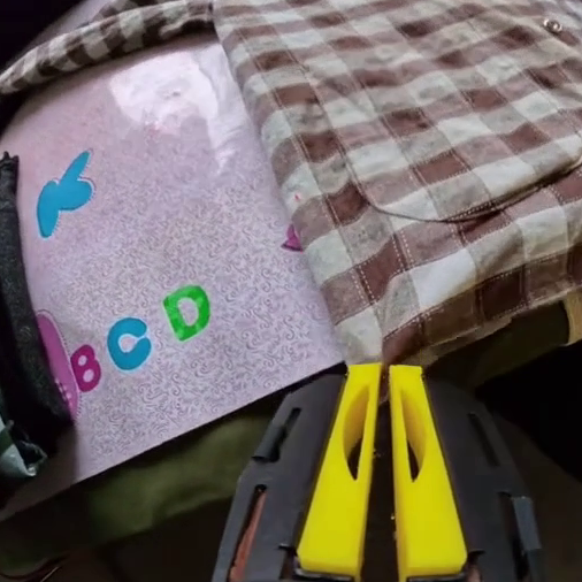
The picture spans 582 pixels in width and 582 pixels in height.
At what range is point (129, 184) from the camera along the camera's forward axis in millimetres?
349

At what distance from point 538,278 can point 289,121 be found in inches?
10.00

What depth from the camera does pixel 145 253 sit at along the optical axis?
31.7 centimetres

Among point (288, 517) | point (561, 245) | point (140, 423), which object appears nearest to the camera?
point (288, 517)

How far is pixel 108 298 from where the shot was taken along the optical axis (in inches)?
12.45

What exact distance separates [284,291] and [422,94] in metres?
0.23

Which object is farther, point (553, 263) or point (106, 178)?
point (106, 178)

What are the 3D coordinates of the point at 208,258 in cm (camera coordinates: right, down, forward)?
(-7.3, -3.0, 29.3)

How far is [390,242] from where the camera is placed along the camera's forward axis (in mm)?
237

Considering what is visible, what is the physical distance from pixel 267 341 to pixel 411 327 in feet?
0.38

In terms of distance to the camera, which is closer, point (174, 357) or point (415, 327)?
point (415, 327)

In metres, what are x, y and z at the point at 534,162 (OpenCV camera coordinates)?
(0.188, -0.120, 0.212)

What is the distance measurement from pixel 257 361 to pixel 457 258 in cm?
17.4

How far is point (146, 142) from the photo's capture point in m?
0.36

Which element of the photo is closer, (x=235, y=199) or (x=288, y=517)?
(x=288, y=517)

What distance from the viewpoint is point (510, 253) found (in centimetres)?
20.1

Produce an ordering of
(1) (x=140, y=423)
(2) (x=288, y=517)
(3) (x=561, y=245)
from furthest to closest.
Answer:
(1) (x=140, y=423) → (3) (x=561, y=245) → (2) (x=288, y=517)

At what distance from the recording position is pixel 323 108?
29.0 cm

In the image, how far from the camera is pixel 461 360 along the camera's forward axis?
0.23m

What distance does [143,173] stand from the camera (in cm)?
34.8

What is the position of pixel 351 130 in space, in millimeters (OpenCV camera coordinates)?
(47, -146, 278)

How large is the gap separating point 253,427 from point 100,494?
7.95 inches

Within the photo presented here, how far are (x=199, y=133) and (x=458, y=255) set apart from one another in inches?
11.55
